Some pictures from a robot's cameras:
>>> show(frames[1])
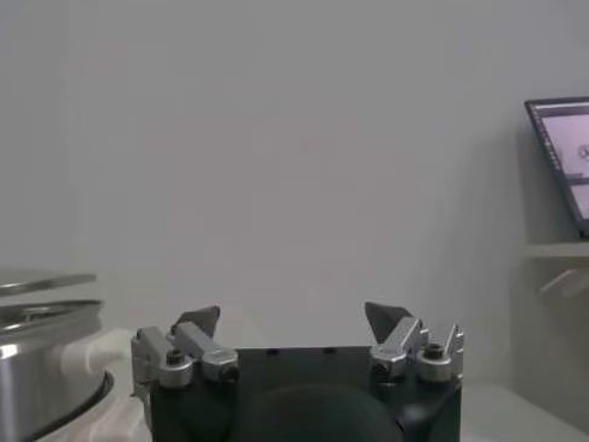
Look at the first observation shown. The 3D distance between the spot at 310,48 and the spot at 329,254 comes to 14.3 inches.
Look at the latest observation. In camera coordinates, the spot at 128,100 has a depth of 26.0 inches.
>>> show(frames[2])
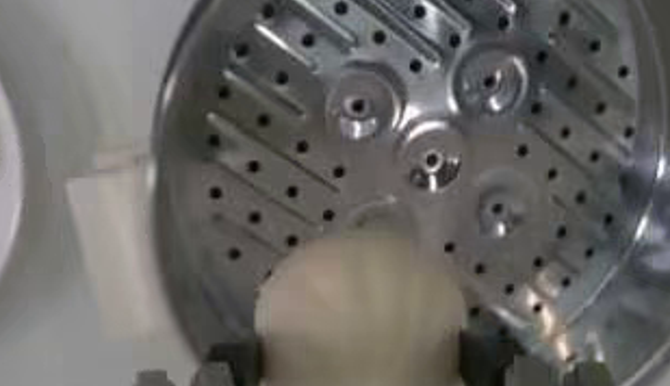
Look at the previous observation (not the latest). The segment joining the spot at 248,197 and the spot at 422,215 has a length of 12.2 inches.
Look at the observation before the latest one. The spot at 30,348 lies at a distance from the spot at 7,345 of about 0.6 inches.
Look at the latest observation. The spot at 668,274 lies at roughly 15.3 inches from the camera.
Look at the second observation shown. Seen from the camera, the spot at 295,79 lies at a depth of 14.5 inches.
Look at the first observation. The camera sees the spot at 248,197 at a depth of 26.3 inches.
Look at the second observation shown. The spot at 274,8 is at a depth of 14.0 inches.
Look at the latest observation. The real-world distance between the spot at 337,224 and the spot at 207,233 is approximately 2.8 inches.
